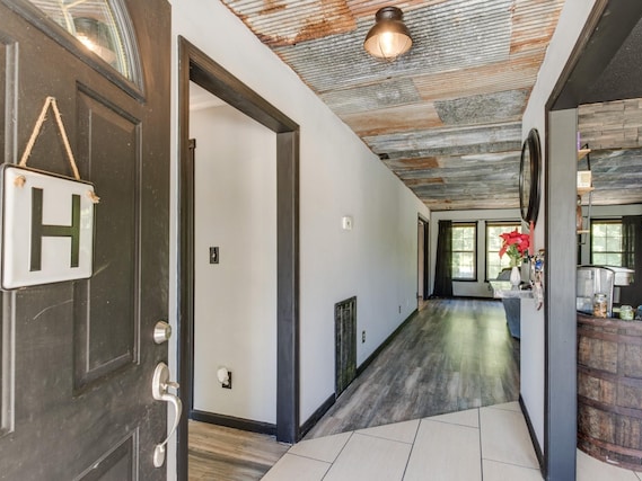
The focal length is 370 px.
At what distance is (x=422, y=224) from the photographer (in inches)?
343

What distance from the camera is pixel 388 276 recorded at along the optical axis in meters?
4.84

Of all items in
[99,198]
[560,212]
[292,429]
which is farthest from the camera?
[292,429]

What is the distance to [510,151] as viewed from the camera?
393 cm

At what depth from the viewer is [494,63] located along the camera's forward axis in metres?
2.18

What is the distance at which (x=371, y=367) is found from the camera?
387cm

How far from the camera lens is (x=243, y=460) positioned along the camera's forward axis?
2176mm

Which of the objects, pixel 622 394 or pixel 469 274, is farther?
pixel 469 274

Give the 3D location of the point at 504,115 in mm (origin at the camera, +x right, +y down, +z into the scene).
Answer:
(1456, -992, 2990)

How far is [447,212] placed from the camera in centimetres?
973

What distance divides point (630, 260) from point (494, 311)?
10.3 feet

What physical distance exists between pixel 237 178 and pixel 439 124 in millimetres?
1794

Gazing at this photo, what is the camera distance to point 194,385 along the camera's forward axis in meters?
2.66

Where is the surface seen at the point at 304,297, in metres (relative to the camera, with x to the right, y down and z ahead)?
(-0.11, 0.38, 2.45)

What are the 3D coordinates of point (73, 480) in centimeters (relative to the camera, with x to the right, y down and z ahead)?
(-44, 43, 66)

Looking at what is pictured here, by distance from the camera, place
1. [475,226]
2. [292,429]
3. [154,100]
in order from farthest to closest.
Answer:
[475,226]
[292,429]
[154,100]

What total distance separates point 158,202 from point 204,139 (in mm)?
1858

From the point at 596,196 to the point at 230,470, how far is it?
25.8 feet

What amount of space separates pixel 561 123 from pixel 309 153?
1.46 metres

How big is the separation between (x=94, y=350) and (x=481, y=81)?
8.38 feet

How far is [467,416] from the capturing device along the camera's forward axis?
276 cm

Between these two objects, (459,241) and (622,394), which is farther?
(459,241)

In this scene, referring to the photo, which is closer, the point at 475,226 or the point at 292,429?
the point at 292,429
